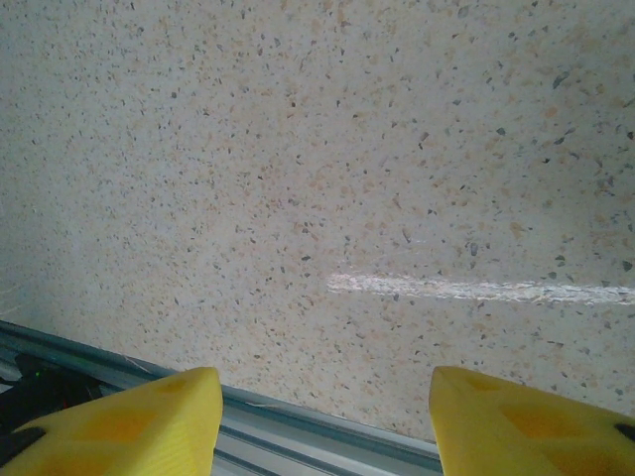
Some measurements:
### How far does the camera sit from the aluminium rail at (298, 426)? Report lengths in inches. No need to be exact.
10 in

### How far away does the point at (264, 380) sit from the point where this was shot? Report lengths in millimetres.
246 mm

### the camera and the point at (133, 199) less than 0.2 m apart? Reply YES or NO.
NO

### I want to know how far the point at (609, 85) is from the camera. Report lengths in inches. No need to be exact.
4 in

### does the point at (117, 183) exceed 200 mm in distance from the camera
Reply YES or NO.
YES

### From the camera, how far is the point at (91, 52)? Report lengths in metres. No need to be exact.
0.23 m

